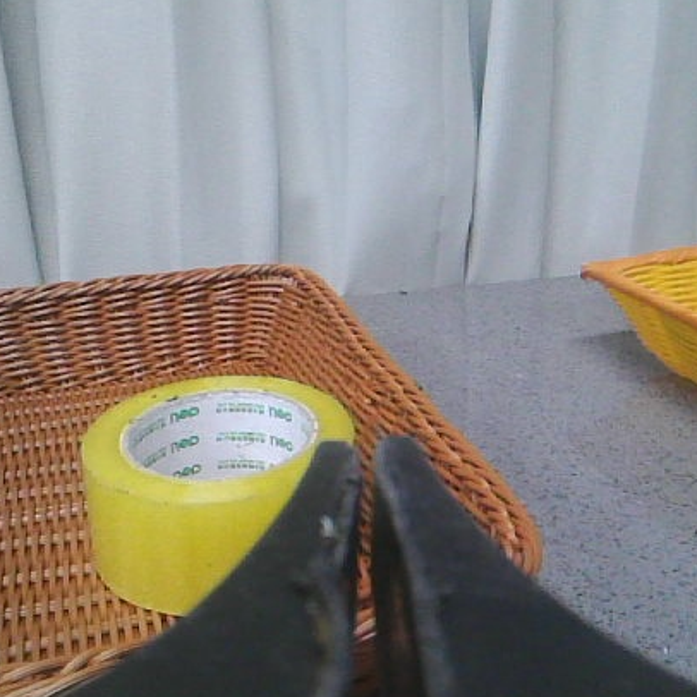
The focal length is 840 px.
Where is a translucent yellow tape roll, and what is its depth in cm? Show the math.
Location: (196, 462)
Opposite edges: (96, 566), (272, 378)
Apparent span = √((272 − 96)² + (566 − 378)²) = 258 px
True span ≈ 11.1 cm
Distance from the camera = focal length × true span ÷ apparent span = 840 × 11.1 ÷ 258 = 36.1 cm
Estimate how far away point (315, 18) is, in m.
0.648
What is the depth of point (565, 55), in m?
0.720
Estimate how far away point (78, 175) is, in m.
0.620
